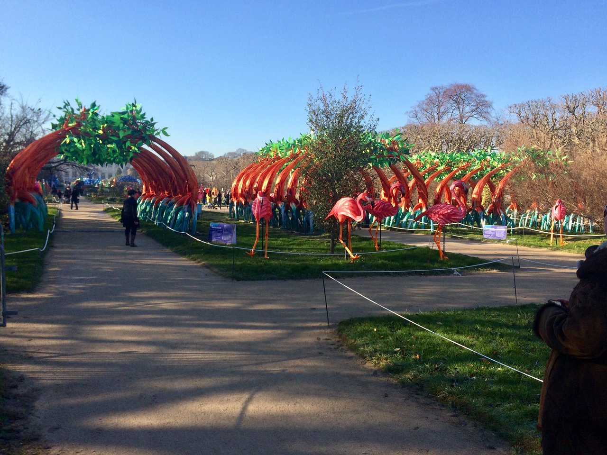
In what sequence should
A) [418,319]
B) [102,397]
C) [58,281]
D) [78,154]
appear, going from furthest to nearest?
[78,154] → [58,281] → [418,319] → [102,397]

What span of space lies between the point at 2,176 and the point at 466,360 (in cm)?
1467

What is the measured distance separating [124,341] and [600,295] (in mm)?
5445

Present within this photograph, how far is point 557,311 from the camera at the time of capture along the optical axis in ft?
8.05

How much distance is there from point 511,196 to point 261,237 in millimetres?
16060

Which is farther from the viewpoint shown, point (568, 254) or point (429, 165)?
point (429, 165)

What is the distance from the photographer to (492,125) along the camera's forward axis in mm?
50469

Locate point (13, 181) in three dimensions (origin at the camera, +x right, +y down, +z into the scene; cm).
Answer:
(-931, -149, 1562)

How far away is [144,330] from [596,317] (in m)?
5.68

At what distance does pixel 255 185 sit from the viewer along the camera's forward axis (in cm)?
2450

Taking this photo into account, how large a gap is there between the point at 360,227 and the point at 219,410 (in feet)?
71.7

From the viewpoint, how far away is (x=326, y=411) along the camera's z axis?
4371 millimetres

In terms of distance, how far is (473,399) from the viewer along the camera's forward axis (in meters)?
4.58

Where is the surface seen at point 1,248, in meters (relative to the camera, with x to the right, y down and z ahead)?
(-3.71, 0.25, 5.97)

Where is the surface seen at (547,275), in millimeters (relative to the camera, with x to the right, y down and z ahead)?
(6198, 1211, 12336)

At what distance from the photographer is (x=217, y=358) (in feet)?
18.6

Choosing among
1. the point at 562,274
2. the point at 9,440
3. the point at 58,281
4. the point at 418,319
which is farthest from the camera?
the point at 562,274

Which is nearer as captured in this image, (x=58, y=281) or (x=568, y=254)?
(x=58, y=281)

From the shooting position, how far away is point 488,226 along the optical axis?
21.1m

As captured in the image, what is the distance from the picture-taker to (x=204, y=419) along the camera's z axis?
4113 millimetres

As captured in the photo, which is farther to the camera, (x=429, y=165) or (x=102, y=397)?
(x=429, y=165)

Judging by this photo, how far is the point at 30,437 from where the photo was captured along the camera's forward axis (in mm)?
3768

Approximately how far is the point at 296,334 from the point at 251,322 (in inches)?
32.2
